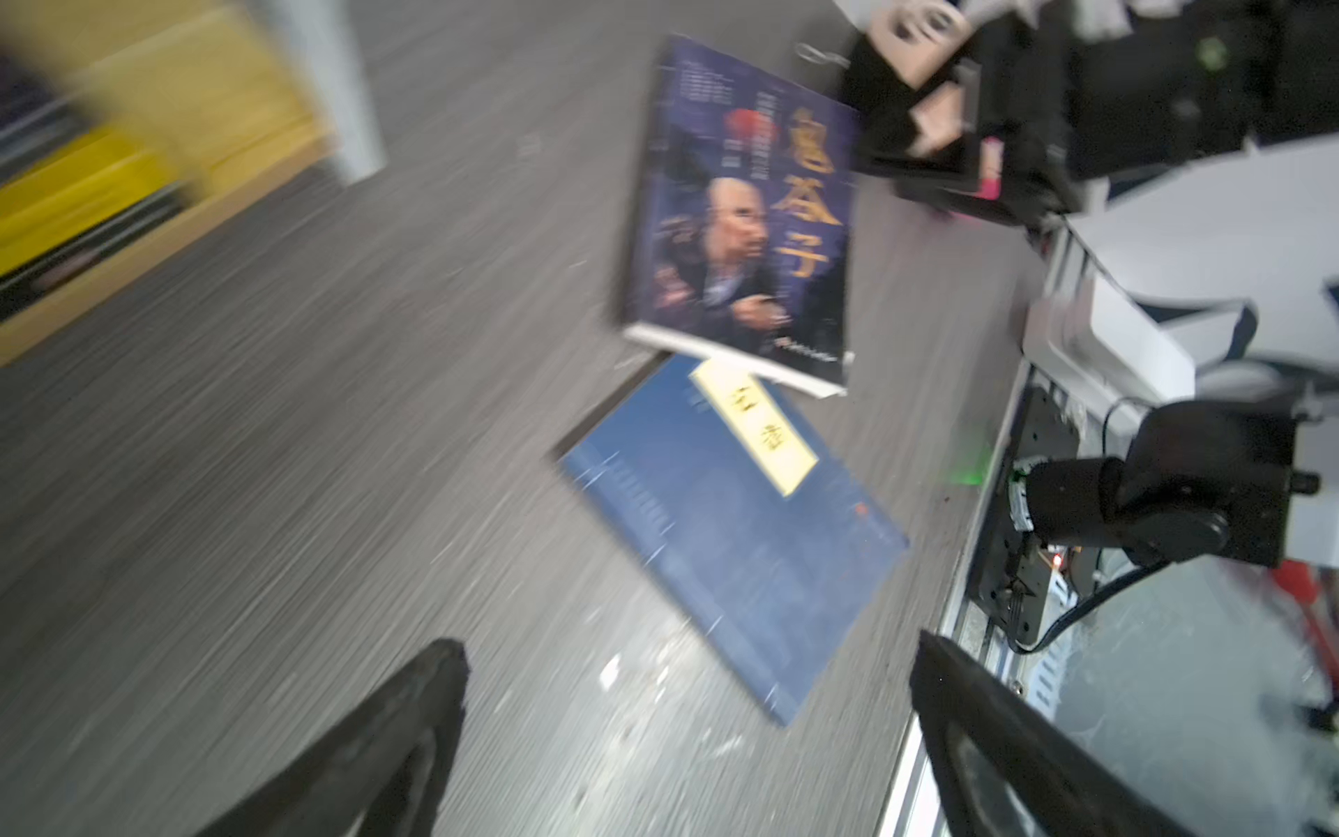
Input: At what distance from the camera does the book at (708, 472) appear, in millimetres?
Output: 265 mm
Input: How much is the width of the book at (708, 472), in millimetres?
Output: 184 mm
